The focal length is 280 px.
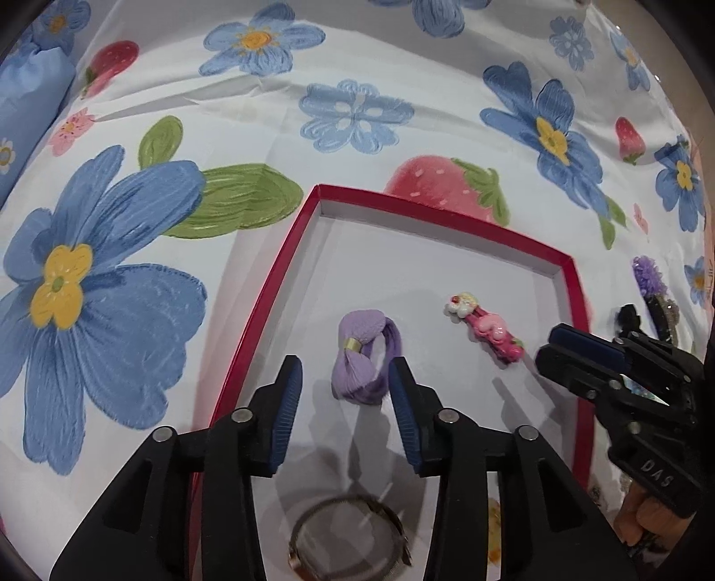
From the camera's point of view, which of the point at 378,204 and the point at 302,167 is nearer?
the point at 378,204

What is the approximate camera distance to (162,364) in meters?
0.13

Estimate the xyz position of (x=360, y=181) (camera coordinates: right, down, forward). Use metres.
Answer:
(0.013, -0.093, 0.214)

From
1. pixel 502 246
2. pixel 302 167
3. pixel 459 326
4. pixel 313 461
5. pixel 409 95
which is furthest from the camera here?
pixel 409 95

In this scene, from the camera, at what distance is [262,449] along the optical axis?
6.3cm

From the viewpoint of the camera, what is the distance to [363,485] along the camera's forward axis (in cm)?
11.8

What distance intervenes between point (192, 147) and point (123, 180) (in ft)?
0.23

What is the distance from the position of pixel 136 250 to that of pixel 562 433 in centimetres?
32.2

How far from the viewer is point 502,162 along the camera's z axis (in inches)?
8.94

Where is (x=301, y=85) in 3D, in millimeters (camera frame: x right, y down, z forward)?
(-44, -213, 220)

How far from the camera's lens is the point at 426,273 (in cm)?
18.0

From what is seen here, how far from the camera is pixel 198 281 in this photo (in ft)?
0.49

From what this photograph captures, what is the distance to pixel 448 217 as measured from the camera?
181mm

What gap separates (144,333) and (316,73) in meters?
0.29

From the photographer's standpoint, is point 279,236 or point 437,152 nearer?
point 279,236

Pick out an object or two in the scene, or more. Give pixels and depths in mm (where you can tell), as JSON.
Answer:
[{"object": "pink decorated hair clip", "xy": [487, 333], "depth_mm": 153}, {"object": "purple hair tie", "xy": [364, 353]}, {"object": "red-rimmed tray", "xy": [277, 286], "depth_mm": 153}, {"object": "round metal-band watch", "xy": [349, 543]}, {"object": "purple fuzzy hair clip", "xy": [650, 279]}]

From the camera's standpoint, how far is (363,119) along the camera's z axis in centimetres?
23.3

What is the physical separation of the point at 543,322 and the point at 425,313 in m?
0.10
